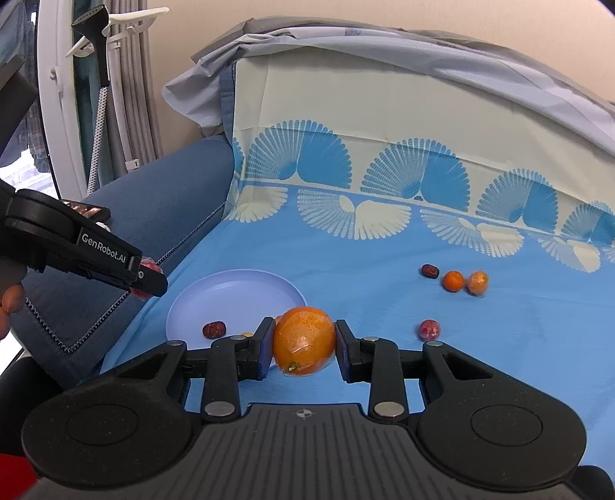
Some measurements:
please estimate depth for the point at (369, 99)
(in cm) 59.5 cm.
How far away does the dark red date near (213, 329) sit from the point where this was shot? (in cm) 36.3 cm.
Give an estimate of the distance between the dark red date near (213, 329) and the point at (530, 368). (in cm) 45.2 cm.
the depth at the point at (506, 139)? (in cm) 54.1 cm.
Tell which is farther away: the point at (530, 368) or the point at (537, 306). The point at (537, 306).
I'd like the distance from the camera to the point at (366, 194). (in cm) 67.9 cm.
Compute the depth of the point at (210, 66) in camera coordinates. (in cm) 61.9 cm.
